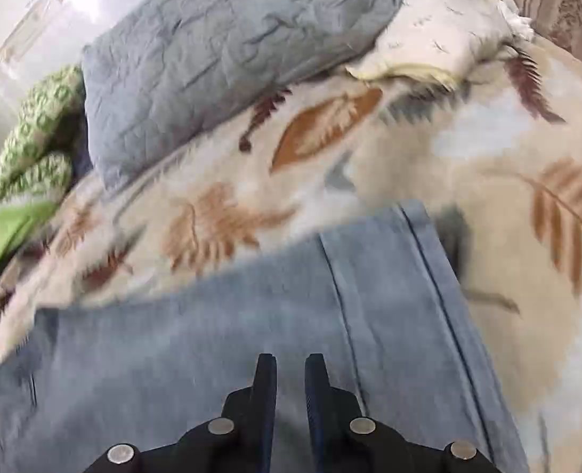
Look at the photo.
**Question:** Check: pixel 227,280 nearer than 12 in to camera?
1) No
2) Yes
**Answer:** 2) Yes

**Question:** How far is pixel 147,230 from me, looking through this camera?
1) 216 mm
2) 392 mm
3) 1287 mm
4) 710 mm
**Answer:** 2) 392 mm

